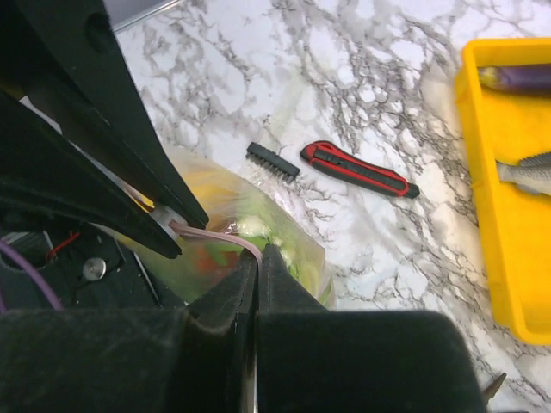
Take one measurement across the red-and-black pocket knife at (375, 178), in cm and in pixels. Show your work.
True size ≈ 15.6 cm
Opposite edges: (305, 147), (415, 197)
Apparent size = √((415 − 305)² + (197 − 147)²) = 121 px
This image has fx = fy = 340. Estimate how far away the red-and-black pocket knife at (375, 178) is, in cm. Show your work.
Depth = focal length × true size / apparent size = 340 × 15.6 / 121 = 43.8 cm
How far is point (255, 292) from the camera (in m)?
0.094
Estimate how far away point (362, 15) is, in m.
0.522
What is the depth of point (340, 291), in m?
0.419
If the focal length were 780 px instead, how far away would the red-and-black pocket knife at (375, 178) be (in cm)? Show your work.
Depth = focal length × true size / apparent size = 780 × 15.6 / 121 = 100.6 cm
